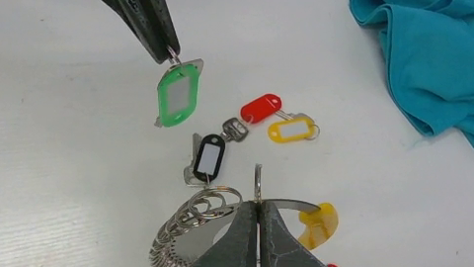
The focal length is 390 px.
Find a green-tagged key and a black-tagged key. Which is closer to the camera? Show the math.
Green-tagged key: at (178, 93), depth ≈ 18.5 cm
Black-tagged key: at (209, 156), depth ≈ 34.3 cm
Comparison: 18.5 < 34.3
Closer: green-tagged key
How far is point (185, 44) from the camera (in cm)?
39.5
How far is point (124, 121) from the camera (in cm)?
34.3
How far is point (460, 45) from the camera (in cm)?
42.3
